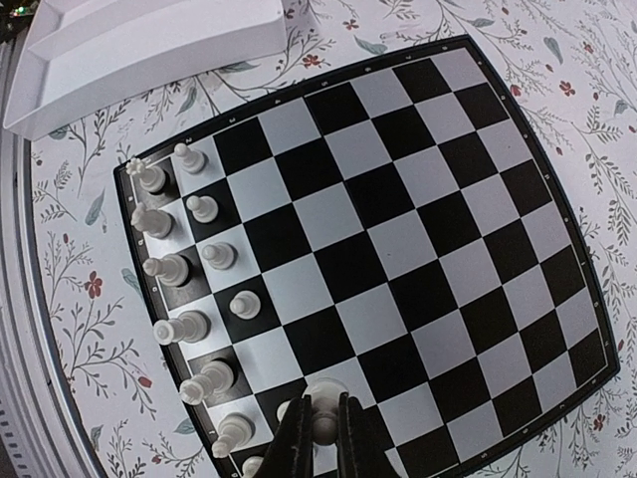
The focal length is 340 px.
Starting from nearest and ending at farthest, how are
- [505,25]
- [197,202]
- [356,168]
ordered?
[197,202] < [356,168] < [505,25]

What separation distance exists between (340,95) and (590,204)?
0.206 meters

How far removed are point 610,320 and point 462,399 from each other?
0.144 meters

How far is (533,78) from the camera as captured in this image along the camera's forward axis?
222 millimetres

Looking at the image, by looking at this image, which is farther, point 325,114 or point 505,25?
point 505,25

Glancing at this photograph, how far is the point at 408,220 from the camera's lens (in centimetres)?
19.1

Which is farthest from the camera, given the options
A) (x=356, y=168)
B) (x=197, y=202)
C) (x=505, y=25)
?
(x=505, y=25)

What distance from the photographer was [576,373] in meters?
0.170

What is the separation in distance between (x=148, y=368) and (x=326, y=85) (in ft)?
0.736

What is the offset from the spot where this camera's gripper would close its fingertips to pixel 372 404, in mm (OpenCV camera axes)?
(28, 43, 82)

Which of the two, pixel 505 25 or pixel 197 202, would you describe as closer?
pixel 197 202

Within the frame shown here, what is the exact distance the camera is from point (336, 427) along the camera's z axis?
76 millimetres

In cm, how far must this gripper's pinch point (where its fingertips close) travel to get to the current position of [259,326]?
9.8

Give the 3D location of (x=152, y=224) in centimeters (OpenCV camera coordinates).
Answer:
(-9.6, -0.7, 17.9)

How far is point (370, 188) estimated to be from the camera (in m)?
0.195

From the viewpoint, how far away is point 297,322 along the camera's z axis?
7.24 inches

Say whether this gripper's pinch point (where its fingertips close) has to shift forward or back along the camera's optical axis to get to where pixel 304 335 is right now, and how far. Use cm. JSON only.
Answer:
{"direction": "forward", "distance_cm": 8.9}

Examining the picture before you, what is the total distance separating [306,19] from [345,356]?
25.0 cm

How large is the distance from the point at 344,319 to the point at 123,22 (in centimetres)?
33.2

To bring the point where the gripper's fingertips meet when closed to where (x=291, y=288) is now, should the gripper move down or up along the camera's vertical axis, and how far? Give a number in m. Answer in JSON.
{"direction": "up", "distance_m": 0.024}

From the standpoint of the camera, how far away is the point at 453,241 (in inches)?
7.39

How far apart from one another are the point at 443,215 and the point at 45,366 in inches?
12.66

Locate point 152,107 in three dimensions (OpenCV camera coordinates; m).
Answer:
(-0.131, -0.101, 0.230)

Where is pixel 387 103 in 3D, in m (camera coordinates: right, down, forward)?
(0.043, -0.086, 0.204)

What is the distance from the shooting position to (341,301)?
185mm

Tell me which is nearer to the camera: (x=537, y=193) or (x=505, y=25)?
(x=537, y=193)

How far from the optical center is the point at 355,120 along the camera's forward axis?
7.97 inches
